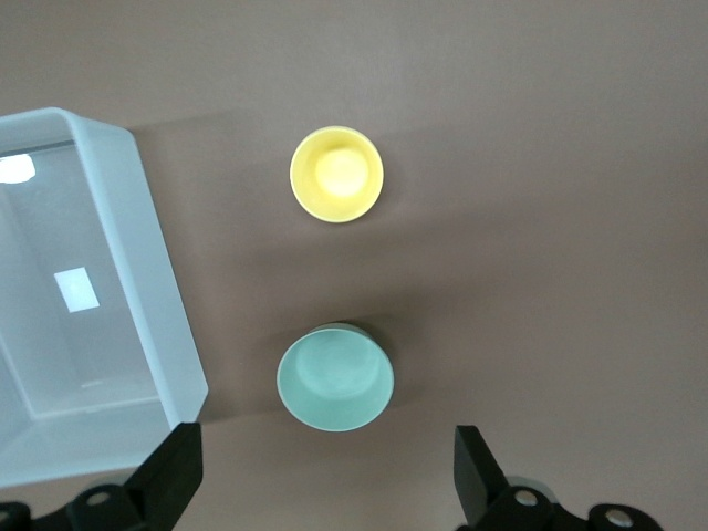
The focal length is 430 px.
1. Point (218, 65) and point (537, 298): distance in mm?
The direct distance between point (218, 65) and point (537, 298) works out to 400 mm.
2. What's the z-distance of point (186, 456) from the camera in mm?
The camera's distance to point (186, 456) comes out to 137 mm.
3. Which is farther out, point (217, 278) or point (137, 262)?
Between point (217, 278) and point (137, 262), the object deeper in the scene is point (217, 278).
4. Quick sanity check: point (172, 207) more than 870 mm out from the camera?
nope
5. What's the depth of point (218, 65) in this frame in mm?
Seen from the camera, point (218, 65) lies at a depth of 404 mm.
